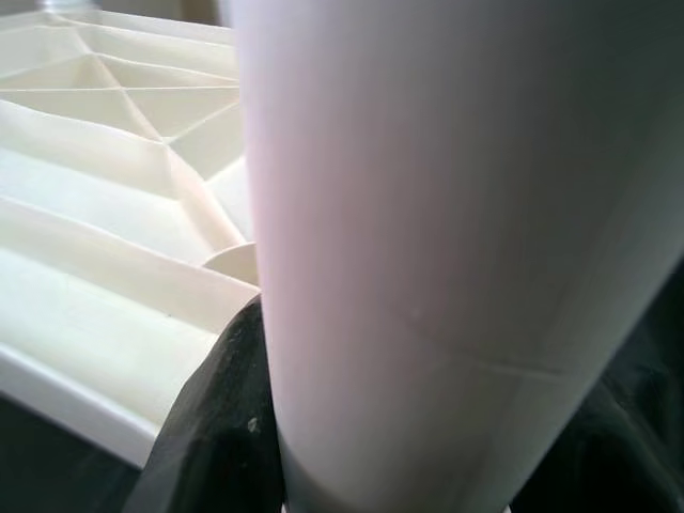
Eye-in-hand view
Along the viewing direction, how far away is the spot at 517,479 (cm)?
~5.9 centimeters
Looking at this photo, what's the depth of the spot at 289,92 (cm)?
~4.6 centimeters
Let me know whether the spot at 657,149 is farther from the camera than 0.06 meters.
No
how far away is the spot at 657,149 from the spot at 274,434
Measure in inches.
~2.2 inches
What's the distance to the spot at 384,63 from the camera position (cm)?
~4.0 centimeters
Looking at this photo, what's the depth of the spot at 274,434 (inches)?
~2.4 inches
